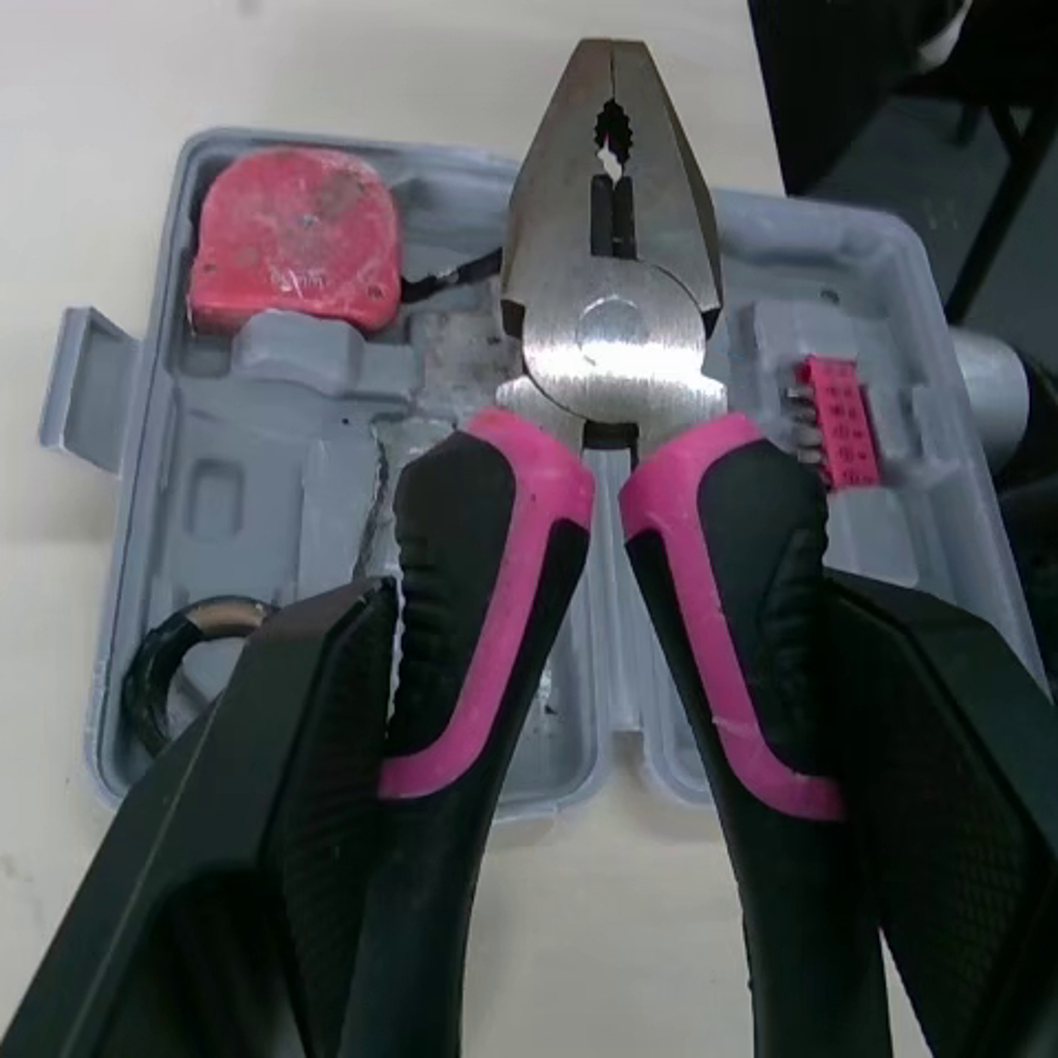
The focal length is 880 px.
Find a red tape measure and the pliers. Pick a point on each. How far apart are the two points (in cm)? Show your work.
Red tape measure: at (285, 232), depth ≈ 25.5 cm
Pliers: at (600, 373), depth ≈ 10.5 cm
Gap across the image ≈ 10.6 cm
Depth gap = 25.5 - 10.5 = 15.0 cm
Straight-line distance = sqrt(gap across the image^2 + depth gap^2) = sqrt(10.6^2 + 15.0^2) = 18.4 cm
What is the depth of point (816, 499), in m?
0.097
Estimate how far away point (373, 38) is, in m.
0.327
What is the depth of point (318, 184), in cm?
26.2
